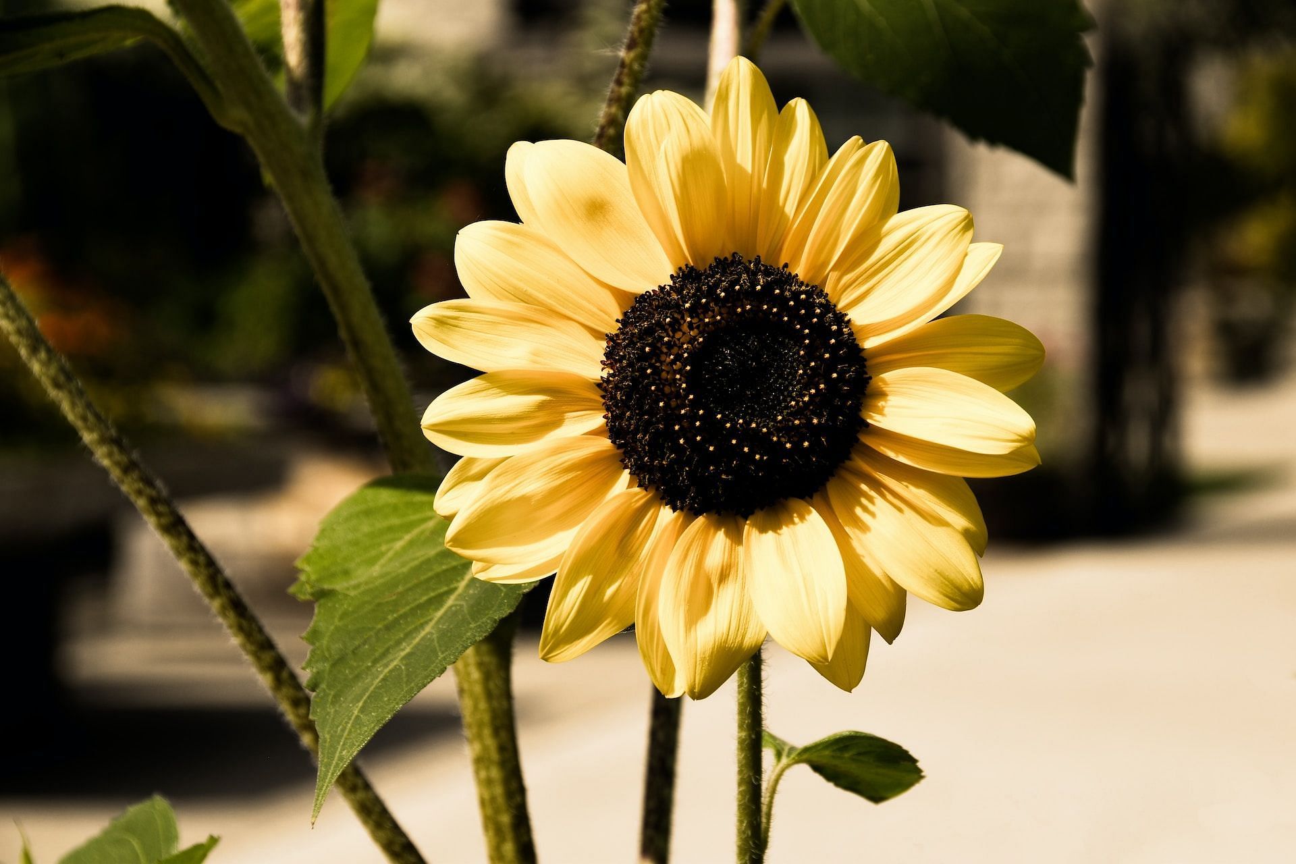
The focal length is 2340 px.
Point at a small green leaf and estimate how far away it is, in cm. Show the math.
Location: (385, 611)
Opposite edges: (318, 814), (426, 477)
Size in the image = sqrt((426 - 318)^2 + (814 - 477)^2) = 354 px
Real size ≈ 7.2 cm
Depth = focal length * real size / size in the image = 2340 * 7.2 / 354 = 47.6 cm
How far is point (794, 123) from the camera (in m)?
0.448
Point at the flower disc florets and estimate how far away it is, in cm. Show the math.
Location: (734, 386)
Opposite edges: (607, 410), (863, 366)
Size in the image = sqrt((863 - 607)^2 + (410 - 366)^2) = 260 px
Real size ≈ 5.1 cm
Depth = focal length * real size / size in the image = 2340 * 5.1 / 260 = 45.9 cm
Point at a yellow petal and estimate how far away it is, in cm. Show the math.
Location: (743, 145)
Opposite edges: (743, 57), (745, 254)
Size in the image = sqrt((745 - 743)^2 + (254 - 57)^2) = 197 px
Real size ≈ 3.8 cm
Depth = focal length * real size / size in the image = 2340 * 3.8 / 197 = 45.1 cm
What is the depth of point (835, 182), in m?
0.448
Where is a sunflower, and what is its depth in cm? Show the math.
Location: (725, 390)
Opposite edges: (466, 229), (979, 566)
Size in the image = sqrt((979 - 466)^2 + (566 - 229)^2) = 614 px
Real size ≈ 11.8 cm
Depth = focal length * real size / size in the image = 2340 * 11.8 / 614 = 45.0 cm
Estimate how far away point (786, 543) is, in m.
0.444
